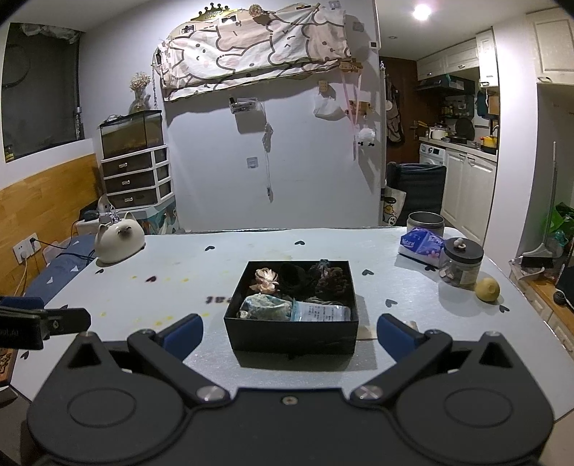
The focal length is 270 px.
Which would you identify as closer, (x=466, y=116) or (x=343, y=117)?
(x=343, y=117)

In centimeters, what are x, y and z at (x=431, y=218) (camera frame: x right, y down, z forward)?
(42.4, -4.8, 71.1)

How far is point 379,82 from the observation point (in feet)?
3.718

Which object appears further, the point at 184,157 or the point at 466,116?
the point at 466,116

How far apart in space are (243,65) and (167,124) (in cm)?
51.6

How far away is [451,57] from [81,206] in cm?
333.8

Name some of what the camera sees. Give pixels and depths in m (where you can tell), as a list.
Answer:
- lidded jar (461, 262): 0.475 m
- black open box (294, 332): 0.367 m
- tissue pack (422, 244): 0.591 m
- clear packet (320, 311)
- tin (425, 221): 0.705 m
- lemon (486, 289): 0.429 m

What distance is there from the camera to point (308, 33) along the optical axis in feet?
3.413

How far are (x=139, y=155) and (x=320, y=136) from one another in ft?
2.954

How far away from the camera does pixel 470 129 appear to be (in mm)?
2358

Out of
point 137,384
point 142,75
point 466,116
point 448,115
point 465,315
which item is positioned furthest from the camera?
point 448,115

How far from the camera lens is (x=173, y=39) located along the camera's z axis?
107.0cm

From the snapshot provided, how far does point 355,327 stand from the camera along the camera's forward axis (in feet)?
1.159

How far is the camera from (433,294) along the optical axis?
48.7cm

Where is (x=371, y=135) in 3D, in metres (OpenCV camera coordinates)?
(0.407, -0.476, 1.202)

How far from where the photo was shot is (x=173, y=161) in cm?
137.0

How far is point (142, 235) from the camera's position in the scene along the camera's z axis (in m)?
0.788

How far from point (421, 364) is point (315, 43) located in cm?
137.6
